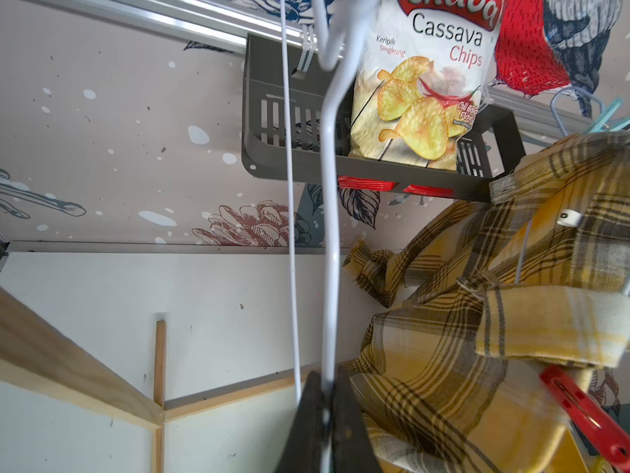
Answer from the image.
1. Which way should the red clothespin seen at (608,437) be pushed to move it toward the middle of the photo, right or left?
left
2. If the gripper needs to retreat from the red clothespin seen at (608,437), does it go left or right from the camera's viewpoint?
left
3. Imagine wiping the image blank with a sideways stroke beginning at the right border. Does the yellow plaid shirt seen at (461,409) vanish ahead of the centre point?
yes
